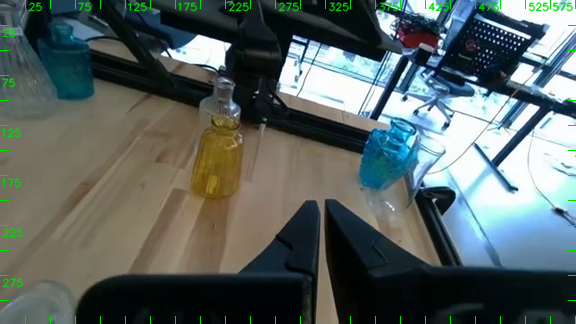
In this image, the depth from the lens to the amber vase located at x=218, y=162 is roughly 37.2 cm.
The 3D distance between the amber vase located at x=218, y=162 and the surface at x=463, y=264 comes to 38.0 cm.
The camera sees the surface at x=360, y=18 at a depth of 33.0 cm.
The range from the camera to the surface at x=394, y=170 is 48.8 cm.
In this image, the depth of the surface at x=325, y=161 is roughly 55.9 cm.
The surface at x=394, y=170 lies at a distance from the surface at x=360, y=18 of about 25.4 cm.
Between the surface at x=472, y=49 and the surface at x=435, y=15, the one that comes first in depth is the surface at x=472, y=49.
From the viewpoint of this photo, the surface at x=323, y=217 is 41.1 cm away.
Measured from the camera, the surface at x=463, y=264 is 42.6 cm away.
